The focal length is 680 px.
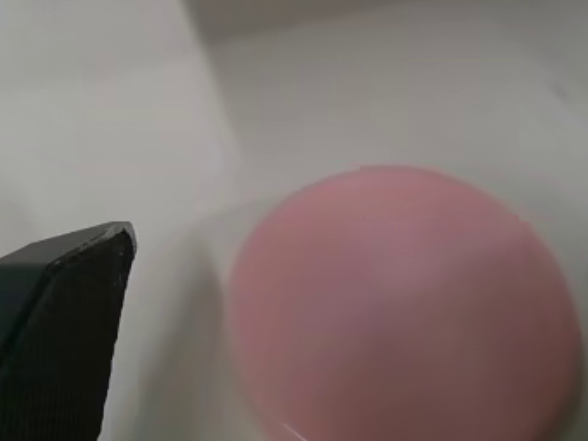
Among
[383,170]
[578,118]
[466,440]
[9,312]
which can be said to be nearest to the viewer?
[9,312]

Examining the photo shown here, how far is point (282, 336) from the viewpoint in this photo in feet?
0.316

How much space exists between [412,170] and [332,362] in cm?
3.6

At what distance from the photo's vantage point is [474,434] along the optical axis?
9.0 centimetres

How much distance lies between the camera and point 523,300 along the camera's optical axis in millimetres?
98

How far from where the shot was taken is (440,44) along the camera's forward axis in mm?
152

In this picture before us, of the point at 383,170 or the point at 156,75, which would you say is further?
the point at 156,75

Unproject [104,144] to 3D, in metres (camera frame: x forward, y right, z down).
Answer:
(0.137, -0.038, -0.016)

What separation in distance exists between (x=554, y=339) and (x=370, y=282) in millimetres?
27

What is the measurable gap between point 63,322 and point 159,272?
42 mm

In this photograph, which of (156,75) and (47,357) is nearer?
(47,357)

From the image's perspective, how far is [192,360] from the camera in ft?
0.352

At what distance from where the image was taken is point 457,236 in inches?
4.10

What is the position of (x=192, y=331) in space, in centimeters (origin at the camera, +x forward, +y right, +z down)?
(11.0, -1.6, 1.7)

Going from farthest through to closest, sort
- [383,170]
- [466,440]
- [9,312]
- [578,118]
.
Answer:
[578,118] → [383,170] → [466,440] → [9,312]

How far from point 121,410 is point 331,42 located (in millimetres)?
92

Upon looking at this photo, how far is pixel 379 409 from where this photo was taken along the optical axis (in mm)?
92

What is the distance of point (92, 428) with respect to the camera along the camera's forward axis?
8.3 cm

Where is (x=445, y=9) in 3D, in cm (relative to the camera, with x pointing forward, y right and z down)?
(15.9, 3.6, -5.0)

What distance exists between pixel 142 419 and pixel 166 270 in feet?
0.085

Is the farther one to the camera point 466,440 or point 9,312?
point 466,440

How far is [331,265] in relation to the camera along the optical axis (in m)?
0.101
